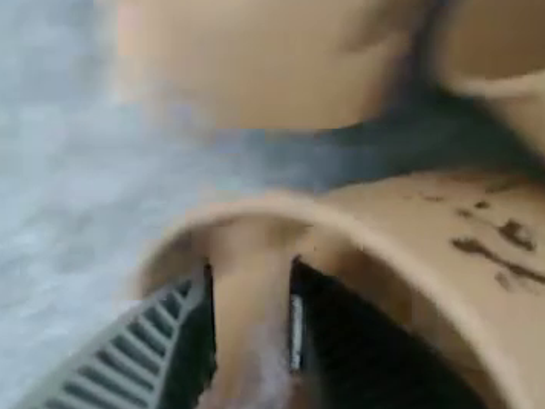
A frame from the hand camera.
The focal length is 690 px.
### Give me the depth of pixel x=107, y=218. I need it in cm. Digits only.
18

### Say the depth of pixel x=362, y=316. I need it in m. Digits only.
0.12

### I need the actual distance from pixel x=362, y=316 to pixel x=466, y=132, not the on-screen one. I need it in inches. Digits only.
3

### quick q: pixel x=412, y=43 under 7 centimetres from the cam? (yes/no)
No

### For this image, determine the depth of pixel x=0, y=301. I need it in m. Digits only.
0.20

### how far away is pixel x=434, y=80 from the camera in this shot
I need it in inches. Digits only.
7

